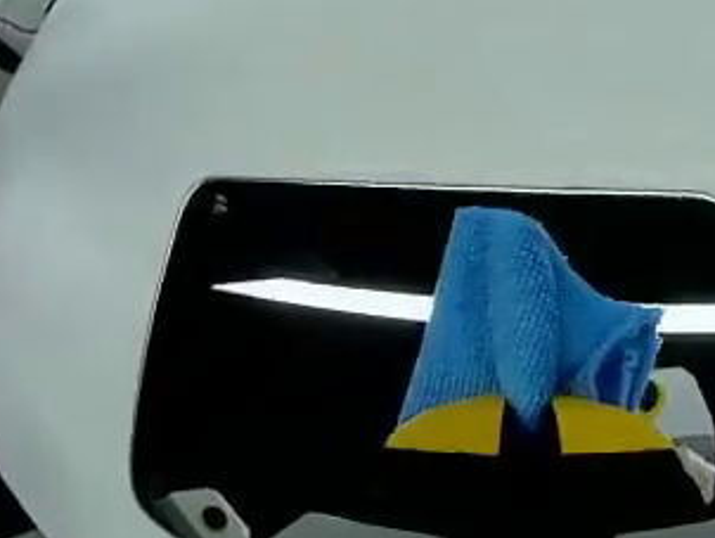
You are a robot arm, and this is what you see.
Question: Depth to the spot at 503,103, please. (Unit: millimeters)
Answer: 167 mm

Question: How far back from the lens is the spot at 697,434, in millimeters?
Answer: 103 mm

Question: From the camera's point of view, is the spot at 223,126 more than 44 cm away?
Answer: no

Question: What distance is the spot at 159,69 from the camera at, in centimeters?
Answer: 30.5 cm

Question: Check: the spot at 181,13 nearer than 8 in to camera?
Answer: no

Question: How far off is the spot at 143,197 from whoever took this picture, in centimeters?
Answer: 26.4 cm

